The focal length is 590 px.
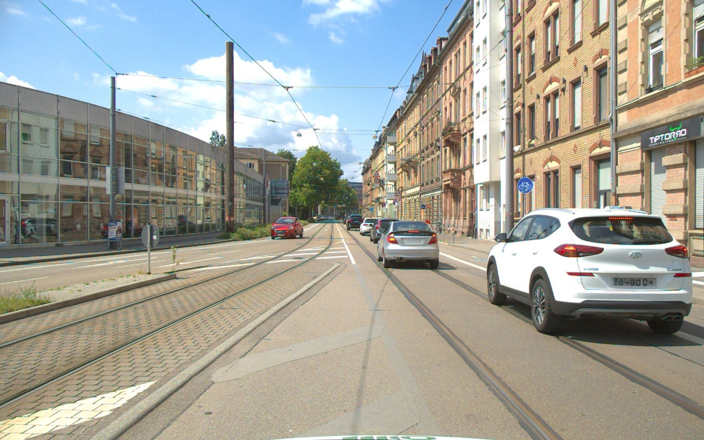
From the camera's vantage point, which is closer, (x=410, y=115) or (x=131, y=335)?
(x=131, y=335)

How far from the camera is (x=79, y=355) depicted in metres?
6.65

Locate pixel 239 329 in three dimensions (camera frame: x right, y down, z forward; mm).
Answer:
(-1628, 1487, 8139)

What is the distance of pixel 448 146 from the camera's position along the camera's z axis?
4784 centimetres

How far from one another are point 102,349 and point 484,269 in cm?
1319

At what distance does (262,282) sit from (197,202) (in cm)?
3292

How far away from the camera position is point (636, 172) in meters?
19.1

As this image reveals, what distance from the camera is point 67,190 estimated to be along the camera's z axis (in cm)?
3148

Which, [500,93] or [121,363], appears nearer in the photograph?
[121,363]

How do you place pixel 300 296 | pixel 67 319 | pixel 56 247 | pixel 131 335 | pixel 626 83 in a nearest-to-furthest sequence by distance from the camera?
pixel 131 335 < pixel 67 319 < pixel 300 296 < pixel 626 83 < pixel 56 247

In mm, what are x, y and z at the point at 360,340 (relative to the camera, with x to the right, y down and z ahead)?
(34, 1505, 7537)

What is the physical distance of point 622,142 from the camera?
1998 centimetres

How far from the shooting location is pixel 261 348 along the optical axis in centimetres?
706

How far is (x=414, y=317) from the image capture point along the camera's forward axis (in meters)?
9.26

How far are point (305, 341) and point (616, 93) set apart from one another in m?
16.8

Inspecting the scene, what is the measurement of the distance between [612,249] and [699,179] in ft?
36.8

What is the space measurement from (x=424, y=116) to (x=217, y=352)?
5816 cm

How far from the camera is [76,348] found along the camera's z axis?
6.98m

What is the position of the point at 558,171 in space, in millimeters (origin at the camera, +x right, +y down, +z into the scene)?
(8789, -1865, 25960)

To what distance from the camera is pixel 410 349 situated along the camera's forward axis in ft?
23.2

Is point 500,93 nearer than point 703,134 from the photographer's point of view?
No

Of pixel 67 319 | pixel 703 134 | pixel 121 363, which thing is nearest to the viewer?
pixel 121 363

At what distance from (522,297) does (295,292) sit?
194 inches
